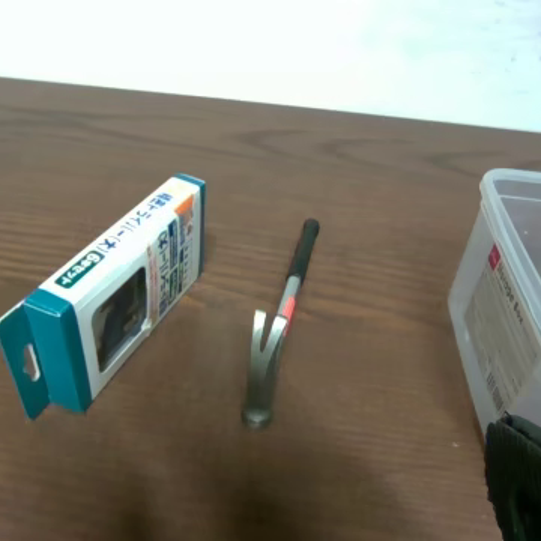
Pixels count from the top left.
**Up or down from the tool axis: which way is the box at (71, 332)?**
It's down in the gripper's frame.

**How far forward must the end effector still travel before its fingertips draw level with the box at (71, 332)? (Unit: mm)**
Approx. 118 millimeters.

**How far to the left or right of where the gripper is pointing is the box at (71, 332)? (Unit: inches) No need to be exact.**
It comes to 3 inches left.

